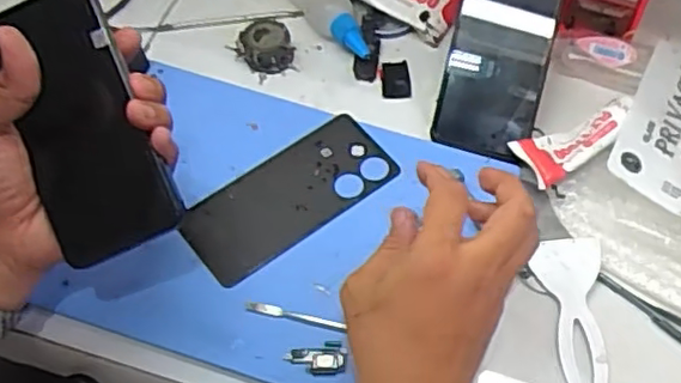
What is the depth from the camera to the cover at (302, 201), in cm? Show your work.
Edges: (198, 256), (373, 140)
Real span across the line of sight ≈ 15.6 cm
Apparent span = sqrt((373 - 198)^2 + (256 - 140)^2) = 210 px
Focal length ≈ 720 px
Distance from the camera = focal length * real span / apparent span = 720 * 15.6 / 210 = 53.5 cm
